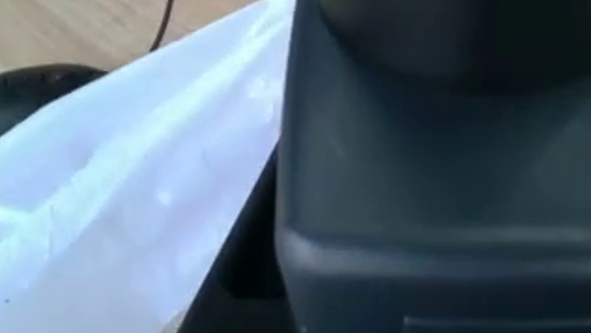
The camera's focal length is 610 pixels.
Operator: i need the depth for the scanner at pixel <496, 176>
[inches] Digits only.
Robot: 2.2
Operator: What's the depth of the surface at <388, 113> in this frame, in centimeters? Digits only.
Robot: 6.1
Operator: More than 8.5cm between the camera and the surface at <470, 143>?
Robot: No.
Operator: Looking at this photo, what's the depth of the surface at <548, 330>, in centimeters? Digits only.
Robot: 5.8
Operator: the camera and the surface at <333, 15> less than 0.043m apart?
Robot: No.
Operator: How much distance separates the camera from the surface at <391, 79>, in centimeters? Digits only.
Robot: 6.3
